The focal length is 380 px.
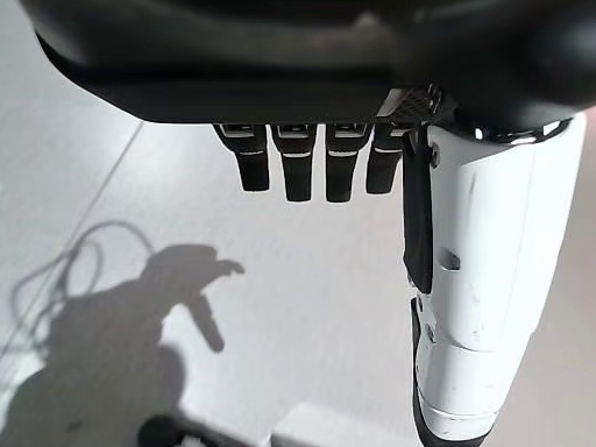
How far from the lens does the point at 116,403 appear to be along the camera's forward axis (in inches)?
19.72

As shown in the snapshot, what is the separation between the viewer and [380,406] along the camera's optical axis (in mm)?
576

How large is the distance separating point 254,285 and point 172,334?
13.1cm

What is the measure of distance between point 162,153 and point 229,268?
20.6 centimetres

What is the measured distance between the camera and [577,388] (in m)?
0.677

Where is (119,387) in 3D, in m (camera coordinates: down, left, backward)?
(0.212, 0.231, -0.506)

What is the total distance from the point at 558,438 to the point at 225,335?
613mm

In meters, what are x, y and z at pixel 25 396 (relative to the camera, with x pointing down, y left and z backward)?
(0.209, 0.330, -0.478)

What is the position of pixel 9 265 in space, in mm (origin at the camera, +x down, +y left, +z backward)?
(54, 365, -503)

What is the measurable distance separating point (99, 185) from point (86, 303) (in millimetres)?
164

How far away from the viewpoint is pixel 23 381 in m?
0.481

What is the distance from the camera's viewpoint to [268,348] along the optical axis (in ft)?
1.864

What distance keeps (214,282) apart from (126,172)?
20.7 centimetres

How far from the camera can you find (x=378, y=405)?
57.6 cm

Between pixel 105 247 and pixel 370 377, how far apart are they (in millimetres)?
435

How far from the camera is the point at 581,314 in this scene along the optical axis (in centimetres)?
71.9

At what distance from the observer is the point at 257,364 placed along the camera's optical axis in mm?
559

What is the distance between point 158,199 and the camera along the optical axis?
1.895 feet
